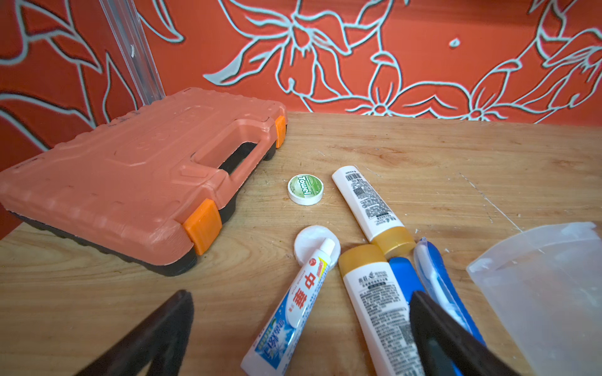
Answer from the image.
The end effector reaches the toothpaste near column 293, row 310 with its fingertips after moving 8 mm left, 62 mm down and 37 mm forward.
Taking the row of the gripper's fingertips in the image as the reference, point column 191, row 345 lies below it.
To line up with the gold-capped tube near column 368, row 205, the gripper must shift right.
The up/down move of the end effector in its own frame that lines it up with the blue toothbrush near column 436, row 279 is 64 mm down.
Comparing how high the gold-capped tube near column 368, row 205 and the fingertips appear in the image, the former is higher.
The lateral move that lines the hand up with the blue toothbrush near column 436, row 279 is 114 mm right.
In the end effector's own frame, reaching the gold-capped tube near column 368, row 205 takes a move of 71 mm right, 38 mm down and 134 mm forward.
